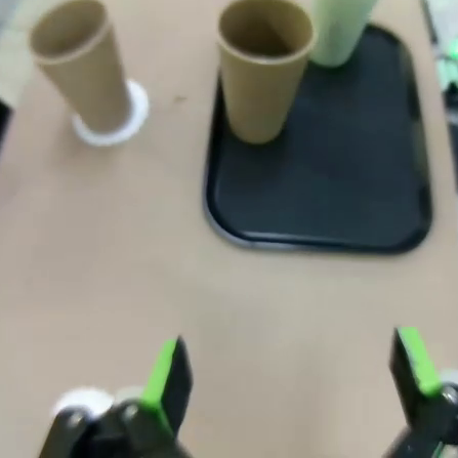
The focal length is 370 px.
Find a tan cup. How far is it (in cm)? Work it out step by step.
Position in the image: (265, 32)
Edges: (221, 70), (304, 70)
Size in the image = 304 - 221 = 83 px
True size ≈ 7.2 cm
Distance from the camera = focal length * true size / size in the image = 370 * 7.2 / 83 = 32.1 cm
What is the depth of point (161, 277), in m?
0.380
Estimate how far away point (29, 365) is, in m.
0.341
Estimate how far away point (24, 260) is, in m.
0.373
